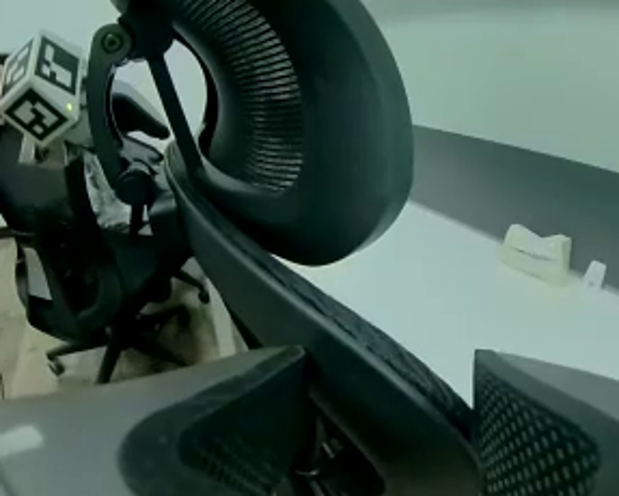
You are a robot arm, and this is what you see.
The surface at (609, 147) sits 60.9 cm from the camera.
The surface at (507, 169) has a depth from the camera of 63.6 cm.
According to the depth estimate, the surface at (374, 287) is 55.7 cm from the camera.
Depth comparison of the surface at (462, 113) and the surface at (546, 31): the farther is the surface at (462, 113).
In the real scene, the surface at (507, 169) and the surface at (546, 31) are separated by 51.7 cm, point to point.
